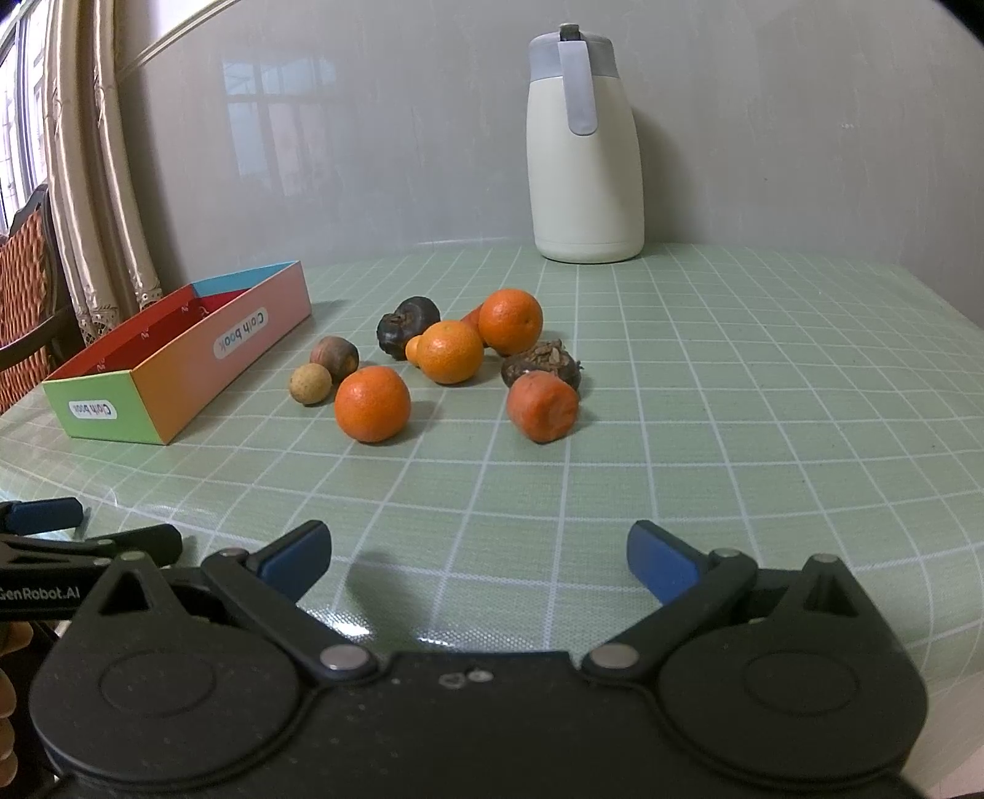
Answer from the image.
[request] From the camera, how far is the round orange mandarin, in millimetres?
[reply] About 220 mm.
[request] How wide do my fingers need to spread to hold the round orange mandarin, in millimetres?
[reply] About 41 mm.
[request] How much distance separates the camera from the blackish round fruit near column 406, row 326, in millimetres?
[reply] About 313 mm.
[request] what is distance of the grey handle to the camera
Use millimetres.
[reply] About 340 mm.
